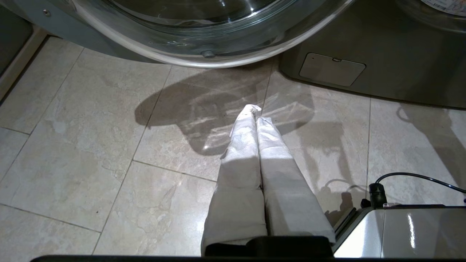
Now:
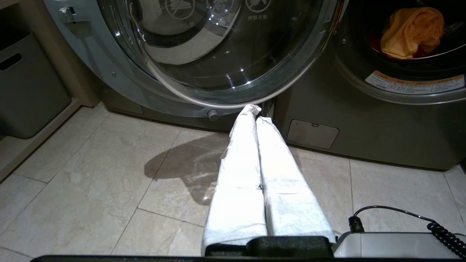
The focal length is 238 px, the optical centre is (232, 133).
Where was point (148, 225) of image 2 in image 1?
[146, 178]
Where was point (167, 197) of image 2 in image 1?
[163, 147]
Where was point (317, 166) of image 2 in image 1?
[332, 108]
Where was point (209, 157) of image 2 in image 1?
[208, 99]
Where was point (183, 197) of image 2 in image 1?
[181, 146]
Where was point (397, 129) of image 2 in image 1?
[442, 65]
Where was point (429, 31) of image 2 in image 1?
out of view
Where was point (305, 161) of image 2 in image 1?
[319, 101]
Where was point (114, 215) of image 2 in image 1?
[108, 168]
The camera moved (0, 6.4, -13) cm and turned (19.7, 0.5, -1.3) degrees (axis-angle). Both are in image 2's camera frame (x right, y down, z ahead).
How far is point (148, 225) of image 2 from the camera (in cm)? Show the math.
Same point in image 1: (146, 178)
Lens distortion: small
Without the rotation = (146, 178) rotated by (-19.7, -0.5, 1.3) degrees = (129, 271)
Shift in y = 271 - 225 = 46 px
Pixels from centre = 271 - 133 = 138 px
Depth = (focal length · move down - pixels from centre · move ahead) / shift = (238 · 6.4 - 138 · (-13)) / 46 = (1523.2 - (-1794)) / 46 = 3317.2 / 46 = 72.1 cm
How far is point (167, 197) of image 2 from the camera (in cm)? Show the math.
Same point in image 1: (163, 147)
Lens distortion: small
Without the rotation = (163, 147) rotated by (-19.7, -0.5, 1.3) degrees = (154, 233)
Shift in y = 233 - 197 = 36 px
Pixels from centre = 233 - 133 = 100 px
Depth = (focal length · move down - pixels from centre · move ahead) / shift = (238 · 6.4 - 100 · (-13)) / 36 = (1523.2 - (-1300)) / 36 = 2823.2 / 36 = 78.4 cm
